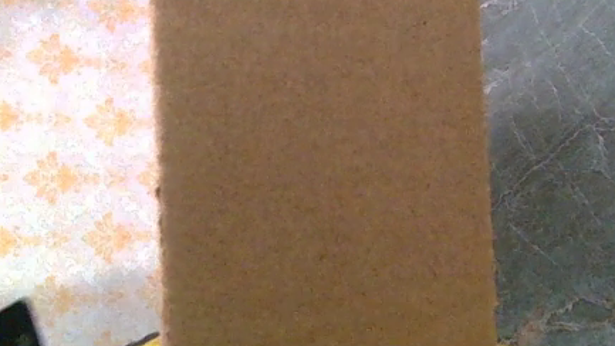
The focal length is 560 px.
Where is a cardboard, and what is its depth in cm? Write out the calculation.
Pixel: (330, 289)
Endpoints: (161, 204), (488, 194)
Apparent size = √((488 - 161)² + (204 - 194)²) = 327 px
Physical size ≈ 3.9 cm
Depth = focal length × physical size / apparent size = 560 × 3.9 / 327 = 6.7 cm
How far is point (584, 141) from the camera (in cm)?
20.3
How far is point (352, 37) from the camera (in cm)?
6.7
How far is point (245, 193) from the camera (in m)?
0.06
